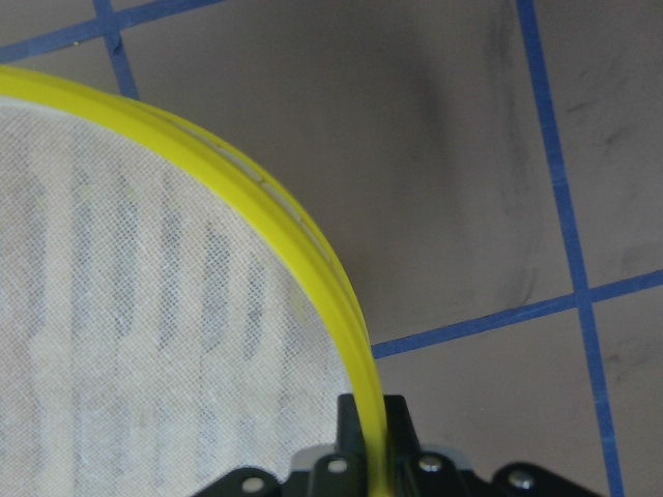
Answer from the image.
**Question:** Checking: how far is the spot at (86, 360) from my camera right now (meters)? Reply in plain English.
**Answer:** The camera sees the spot at (86, 360) at a depth of 0.155 meters.

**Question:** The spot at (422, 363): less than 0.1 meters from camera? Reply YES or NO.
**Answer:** NO.

